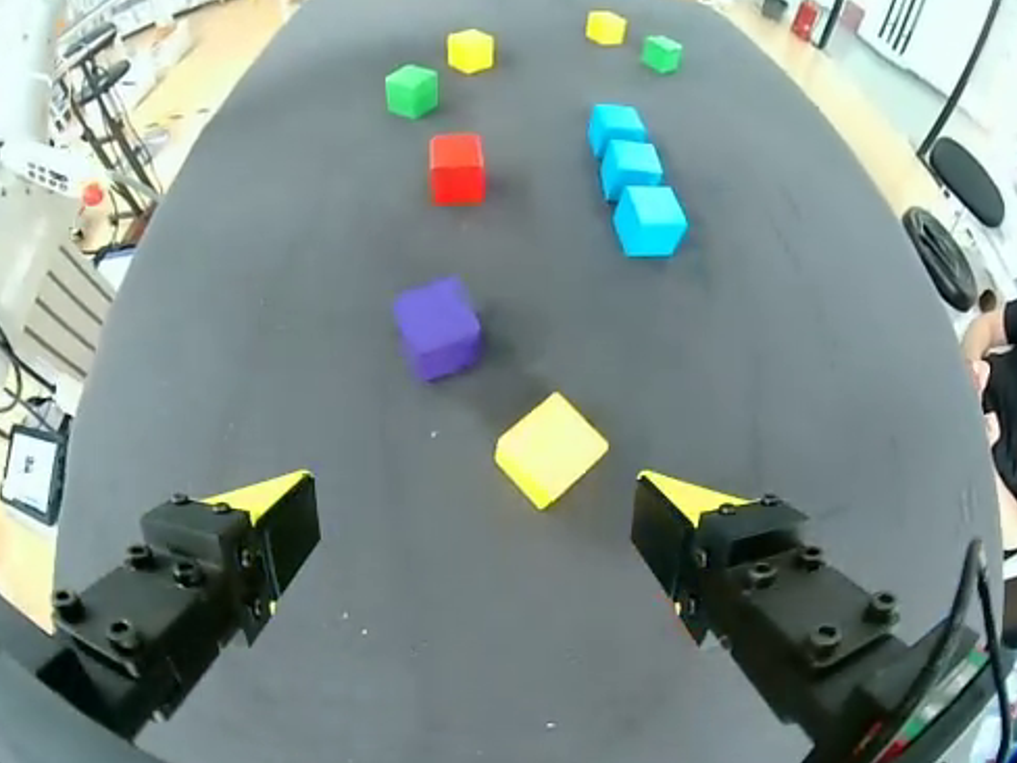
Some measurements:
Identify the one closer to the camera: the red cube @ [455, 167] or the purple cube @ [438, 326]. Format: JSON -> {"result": "purple cube"}
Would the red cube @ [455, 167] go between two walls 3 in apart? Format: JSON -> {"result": true}
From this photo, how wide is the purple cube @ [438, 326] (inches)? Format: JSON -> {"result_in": 1.3}
